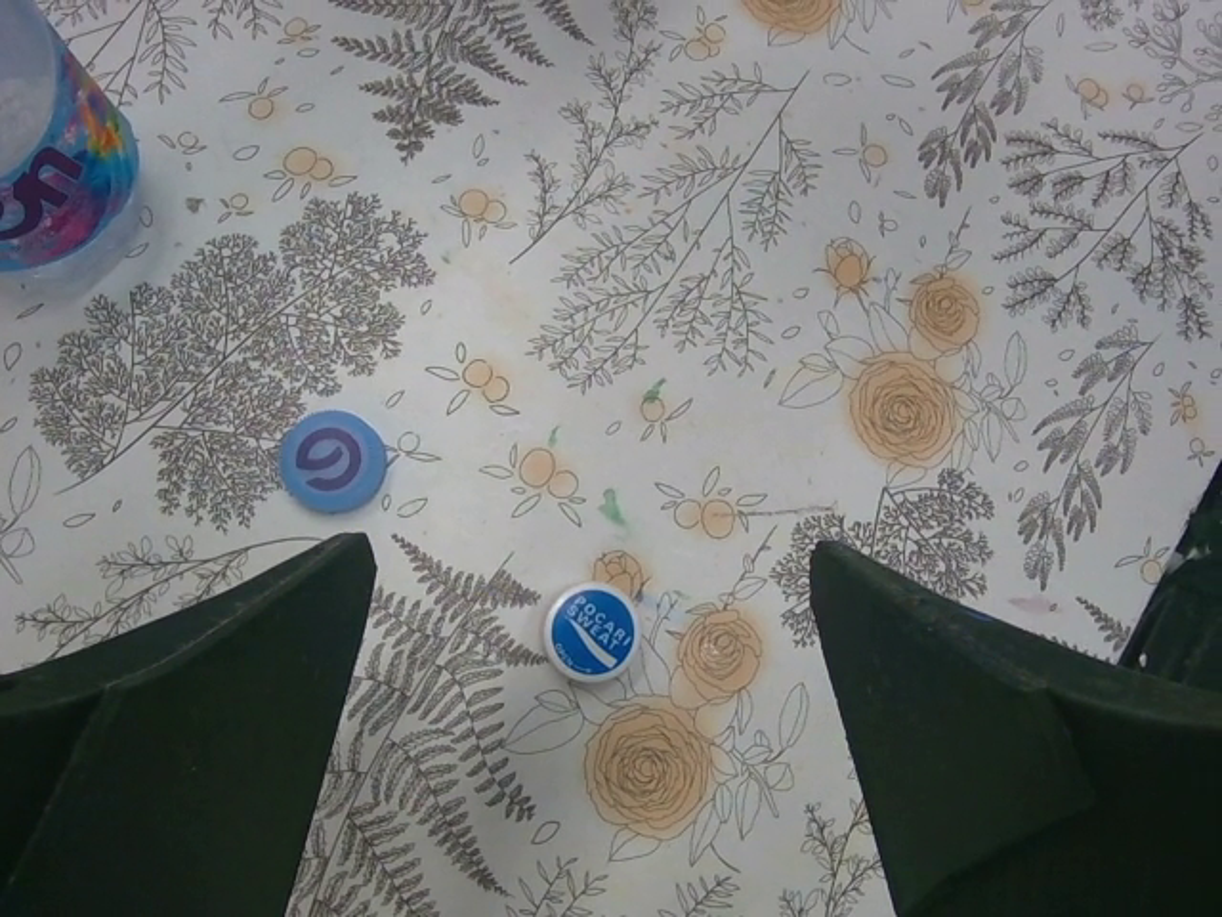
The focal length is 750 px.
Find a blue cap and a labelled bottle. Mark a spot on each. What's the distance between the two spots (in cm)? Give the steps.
Blue cap: at (333, 457), depth ~ 22.6 cm
Labelled bottle: at (69, 157), depth ~ 19.0 cm
Gap across the image ~ 9.5 cm
Depth gap = 22.6 - 19.0 = 3.6 cm
Total distance = sqrt(gap across the image**2 + depth gap**2) = sqrt(9.5**2 + 3.6**2) = 10.2 cm
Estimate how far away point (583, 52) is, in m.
0.27
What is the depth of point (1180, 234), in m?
0.29
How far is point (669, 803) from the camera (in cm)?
22.6
